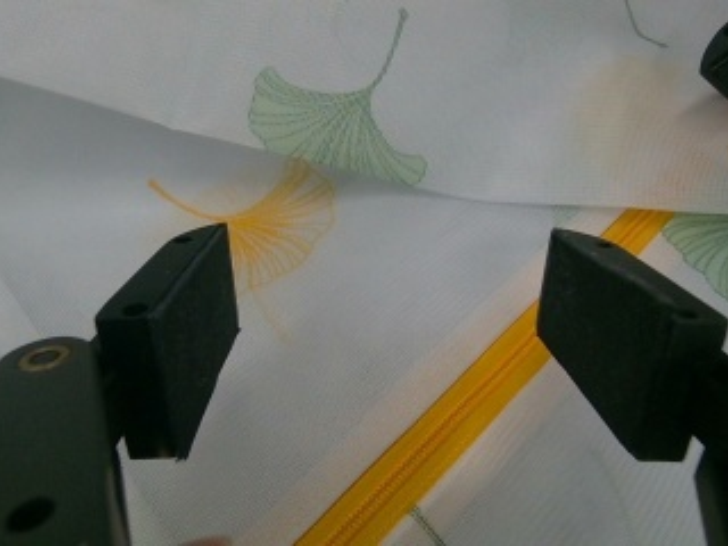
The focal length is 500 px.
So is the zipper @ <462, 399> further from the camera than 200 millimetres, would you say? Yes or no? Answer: no
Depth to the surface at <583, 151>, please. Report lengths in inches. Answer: 6.1
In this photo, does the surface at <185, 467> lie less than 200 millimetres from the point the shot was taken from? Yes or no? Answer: yes
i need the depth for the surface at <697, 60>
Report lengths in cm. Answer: 17.0
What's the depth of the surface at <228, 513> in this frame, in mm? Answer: 111
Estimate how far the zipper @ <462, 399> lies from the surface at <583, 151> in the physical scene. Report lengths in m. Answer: 0.088
